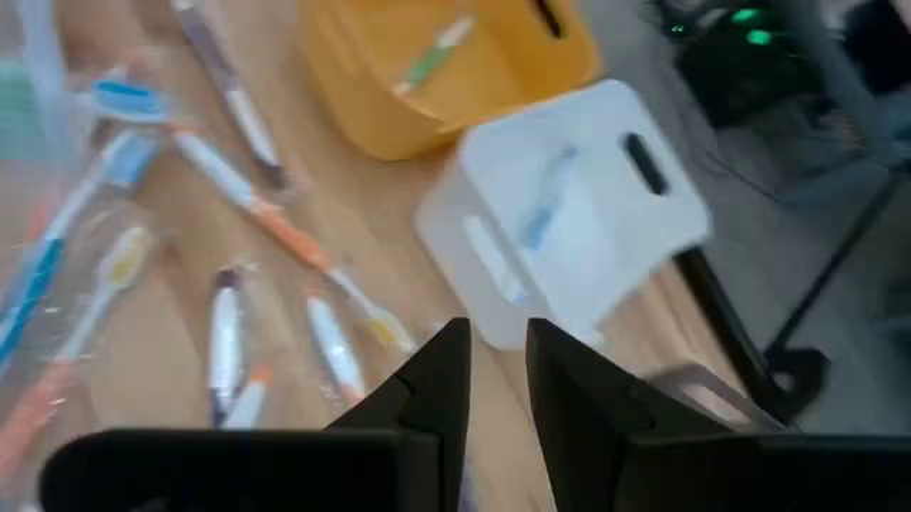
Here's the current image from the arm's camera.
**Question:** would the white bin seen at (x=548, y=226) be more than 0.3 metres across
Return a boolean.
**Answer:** false

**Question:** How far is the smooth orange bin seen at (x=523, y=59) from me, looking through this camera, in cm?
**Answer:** 39.3 centimetres from the camera.

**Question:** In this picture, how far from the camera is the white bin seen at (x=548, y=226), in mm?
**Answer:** About 368 millimetres.

